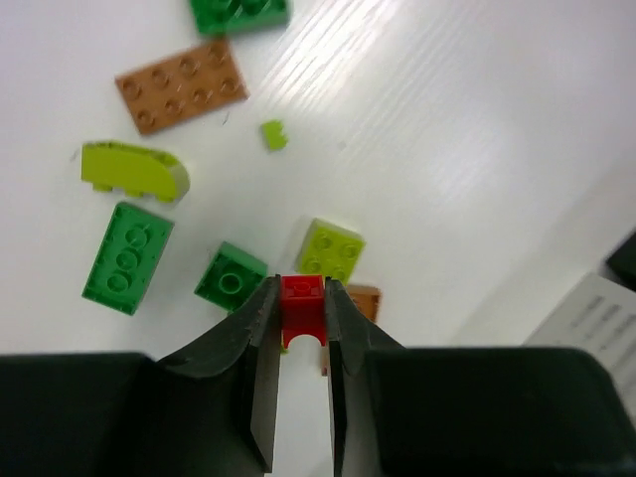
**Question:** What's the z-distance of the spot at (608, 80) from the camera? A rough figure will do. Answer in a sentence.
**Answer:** The camera sees the spot at (608, 80) at a depth of 24 cm.

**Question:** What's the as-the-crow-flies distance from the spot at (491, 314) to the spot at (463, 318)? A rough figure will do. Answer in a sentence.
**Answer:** A straight line from the spot at (491, 314) to the spot at (463, 318) would be 2 cm long.

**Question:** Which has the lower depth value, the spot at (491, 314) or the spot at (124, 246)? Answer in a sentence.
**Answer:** Between the spot at (491, 314) and the spot at (124, 246), the lens is nearest to the spot at (124, 246).

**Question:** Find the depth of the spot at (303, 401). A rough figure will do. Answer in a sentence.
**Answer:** The spot at (303, 401) appears at a camera distance of 28 cm.

